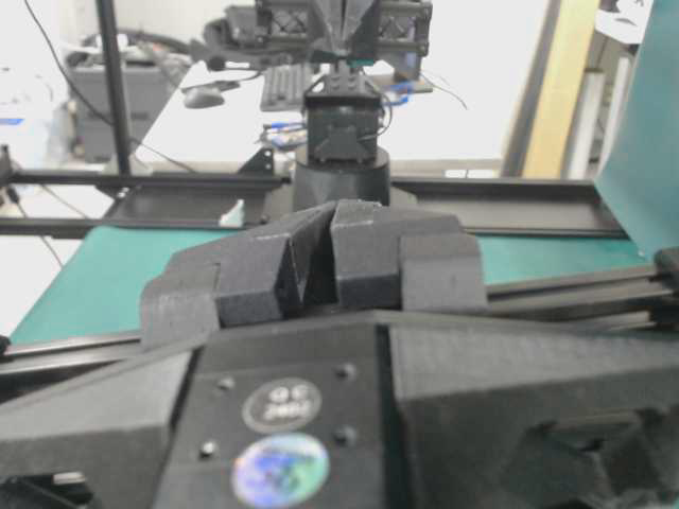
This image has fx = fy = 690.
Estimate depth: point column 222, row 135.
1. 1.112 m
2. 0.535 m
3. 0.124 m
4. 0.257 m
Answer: 1
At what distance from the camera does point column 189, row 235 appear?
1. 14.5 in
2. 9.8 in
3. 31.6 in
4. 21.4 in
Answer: 3
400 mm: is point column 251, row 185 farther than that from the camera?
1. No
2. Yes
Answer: 2
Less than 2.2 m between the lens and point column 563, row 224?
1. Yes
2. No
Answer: 1
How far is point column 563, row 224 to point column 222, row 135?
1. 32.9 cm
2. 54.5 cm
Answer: 2
